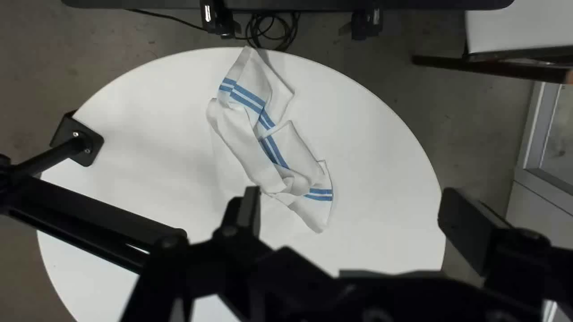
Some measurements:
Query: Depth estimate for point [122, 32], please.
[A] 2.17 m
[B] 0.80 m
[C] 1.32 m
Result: C
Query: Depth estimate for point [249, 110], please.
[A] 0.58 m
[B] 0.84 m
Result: A
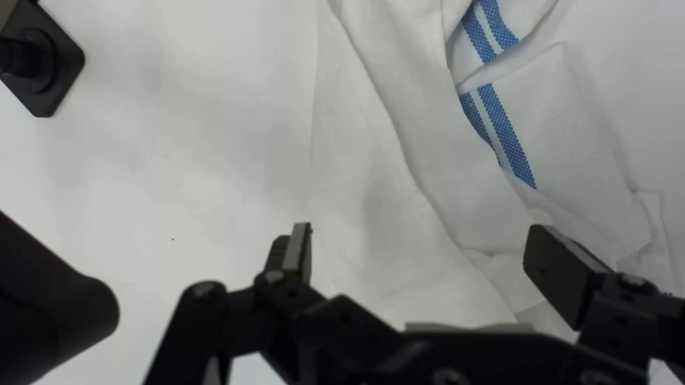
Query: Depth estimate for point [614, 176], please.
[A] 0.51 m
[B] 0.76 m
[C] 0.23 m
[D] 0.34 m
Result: C
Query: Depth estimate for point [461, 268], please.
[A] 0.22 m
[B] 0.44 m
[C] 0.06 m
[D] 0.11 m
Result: A
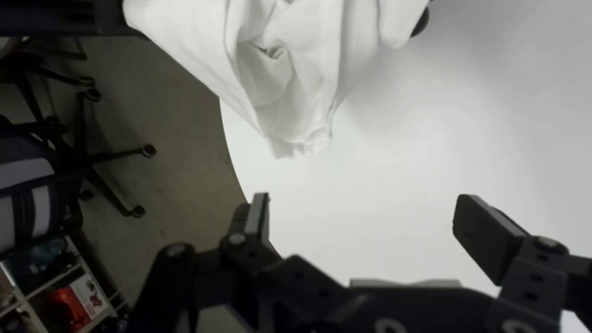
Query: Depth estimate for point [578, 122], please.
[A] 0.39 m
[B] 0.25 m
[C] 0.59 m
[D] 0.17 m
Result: A
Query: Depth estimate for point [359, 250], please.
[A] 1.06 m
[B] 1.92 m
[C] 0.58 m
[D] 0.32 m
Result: C
